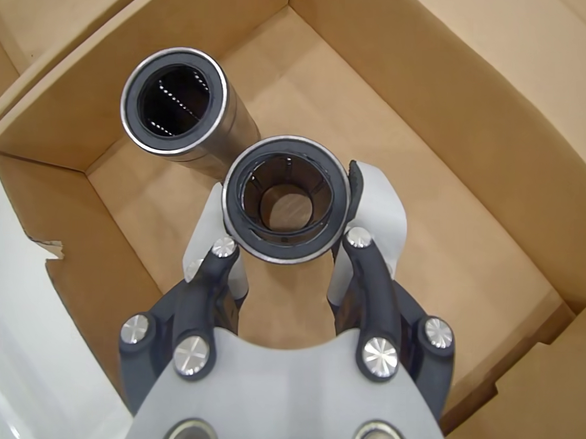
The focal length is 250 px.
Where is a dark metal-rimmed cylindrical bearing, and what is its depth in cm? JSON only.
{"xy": [183, 112], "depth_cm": 13.6}
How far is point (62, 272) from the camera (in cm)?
11.7
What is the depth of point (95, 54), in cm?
13.0
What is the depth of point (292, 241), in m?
0.104
